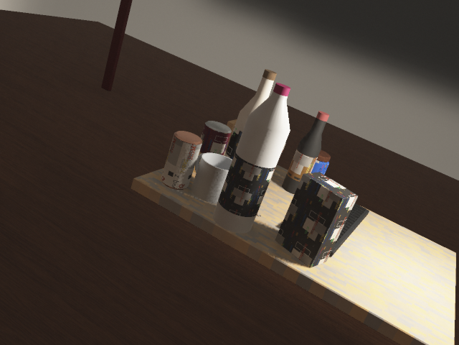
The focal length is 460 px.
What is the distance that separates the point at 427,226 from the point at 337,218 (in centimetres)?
285.4

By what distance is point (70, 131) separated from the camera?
9.412 feet

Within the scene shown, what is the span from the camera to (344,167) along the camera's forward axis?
4113 mm

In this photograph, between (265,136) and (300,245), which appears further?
(300,245)

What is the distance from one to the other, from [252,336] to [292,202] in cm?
94.2

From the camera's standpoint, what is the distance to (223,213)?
0.949 meters

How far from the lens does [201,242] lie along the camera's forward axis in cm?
218.3

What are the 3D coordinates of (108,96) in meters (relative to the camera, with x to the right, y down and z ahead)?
(-0.989, -0.619, 3.751)

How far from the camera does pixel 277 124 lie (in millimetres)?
873

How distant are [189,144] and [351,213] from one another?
0.495 m

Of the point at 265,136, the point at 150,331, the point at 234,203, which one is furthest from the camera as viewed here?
the point at 150,331

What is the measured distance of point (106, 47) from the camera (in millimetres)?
5411

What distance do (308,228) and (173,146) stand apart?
343 mm

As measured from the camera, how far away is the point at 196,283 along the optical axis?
188.5 cm

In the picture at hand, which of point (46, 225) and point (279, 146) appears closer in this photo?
point (279, 146)

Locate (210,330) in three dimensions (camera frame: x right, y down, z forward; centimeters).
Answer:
(-6.9, 57.2, 165.9)

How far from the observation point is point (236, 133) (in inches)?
43.50
